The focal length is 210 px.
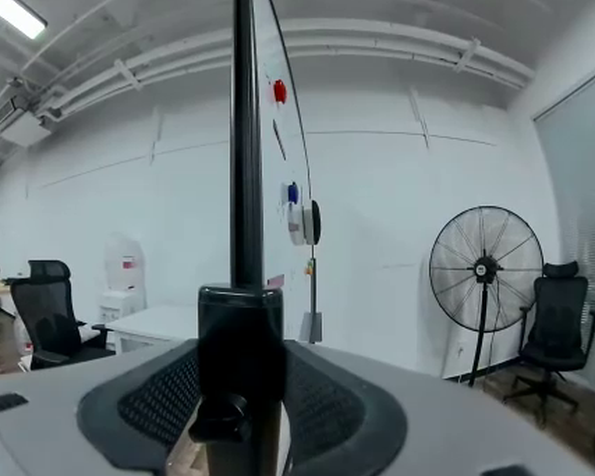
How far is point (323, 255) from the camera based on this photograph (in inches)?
64.12

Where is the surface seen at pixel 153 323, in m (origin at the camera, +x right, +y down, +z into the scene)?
(-0.838, 0.533, 1.014)

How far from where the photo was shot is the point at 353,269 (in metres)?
1.634

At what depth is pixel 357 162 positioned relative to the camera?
170.9cm

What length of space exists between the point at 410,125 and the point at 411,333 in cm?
176.5

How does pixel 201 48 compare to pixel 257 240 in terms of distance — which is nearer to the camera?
pixel 257 240

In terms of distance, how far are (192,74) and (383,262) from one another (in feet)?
8.550

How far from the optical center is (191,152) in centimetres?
164.7

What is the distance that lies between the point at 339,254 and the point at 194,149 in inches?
60.42

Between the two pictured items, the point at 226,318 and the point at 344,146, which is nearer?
the point at 226,318

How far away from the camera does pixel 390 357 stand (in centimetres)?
161.7

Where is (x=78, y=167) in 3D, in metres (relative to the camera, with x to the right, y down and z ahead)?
(-2.522, -0.881, 1.559)

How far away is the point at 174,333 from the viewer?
922 mm

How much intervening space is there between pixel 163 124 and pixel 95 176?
995 millimetres

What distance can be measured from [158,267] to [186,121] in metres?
1.433

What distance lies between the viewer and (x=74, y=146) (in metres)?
1.572

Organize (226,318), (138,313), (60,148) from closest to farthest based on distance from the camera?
(226,318) → (138,313) → (60,148)

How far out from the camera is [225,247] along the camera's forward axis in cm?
158.7

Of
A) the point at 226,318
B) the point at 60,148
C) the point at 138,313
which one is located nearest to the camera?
the point at 226,318

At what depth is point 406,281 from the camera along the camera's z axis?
5.422 feet

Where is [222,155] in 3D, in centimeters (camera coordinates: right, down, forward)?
(-62.2, -72.6, 165.7)

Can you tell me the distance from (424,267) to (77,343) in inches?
107.87

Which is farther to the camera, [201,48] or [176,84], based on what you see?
[176,84]
